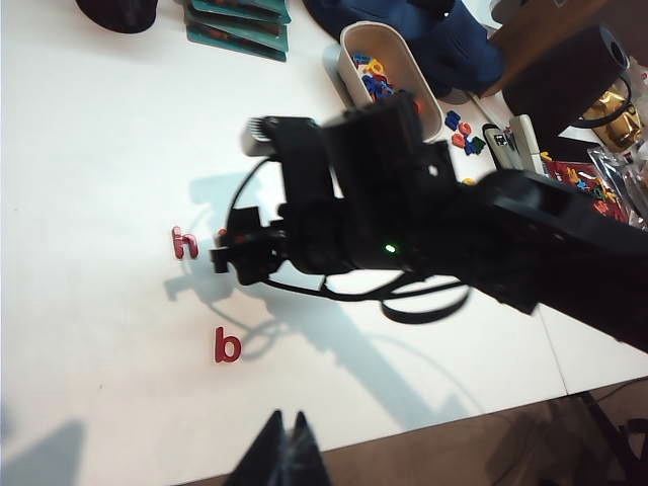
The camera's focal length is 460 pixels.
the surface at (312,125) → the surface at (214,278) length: 180 millimeters
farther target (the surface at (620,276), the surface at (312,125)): The surface at (312,125)
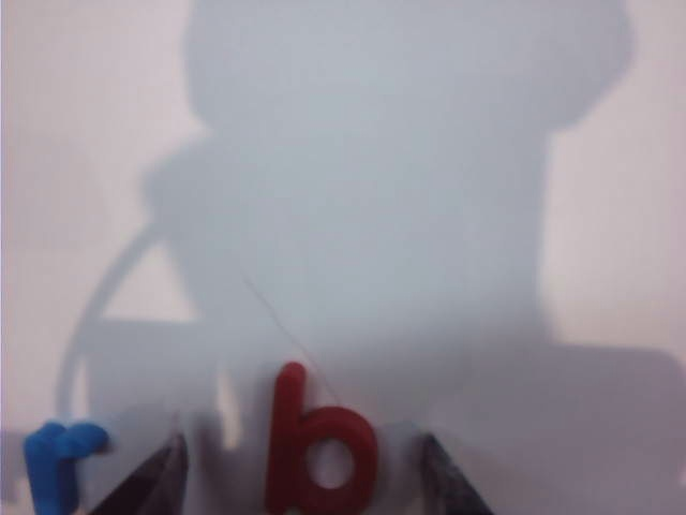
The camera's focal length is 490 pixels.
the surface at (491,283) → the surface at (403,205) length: 23 millimeters
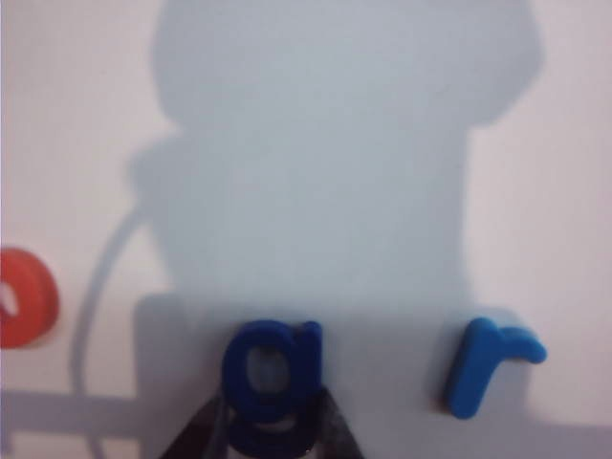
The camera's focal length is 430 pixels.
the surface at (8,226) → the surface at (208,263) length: 51 millimeters
